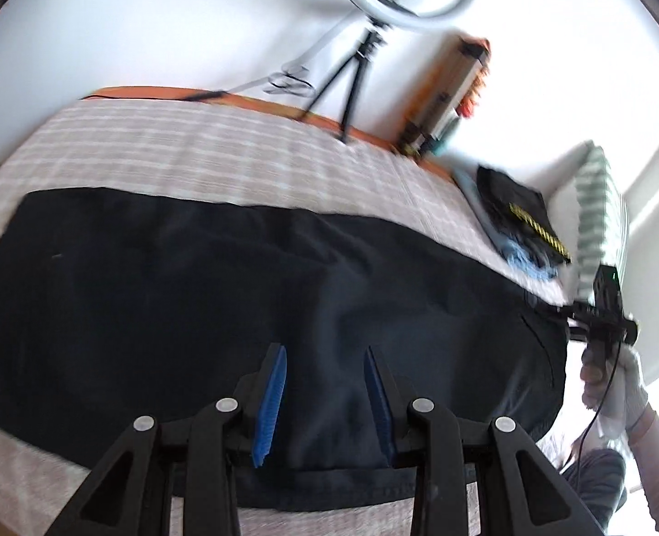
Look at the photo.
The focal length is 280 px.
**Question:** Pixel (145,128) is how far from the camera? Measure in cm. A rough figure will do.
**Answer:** 28 centimeters.

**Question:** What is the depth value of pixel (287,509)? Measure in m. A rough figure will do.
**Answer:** 0.12 meters.

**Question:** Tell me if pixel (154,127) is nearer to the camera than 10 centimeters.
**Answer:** No.

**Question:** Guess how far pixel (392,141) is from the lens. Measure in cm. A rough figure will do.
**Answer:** 55 centimeters.

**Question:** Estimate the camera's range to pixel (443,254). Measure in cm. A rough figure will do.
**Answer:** 31 centimeters.

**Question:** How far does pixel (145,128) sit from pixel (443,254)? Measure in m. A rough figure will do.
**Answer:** 0.41 meters.

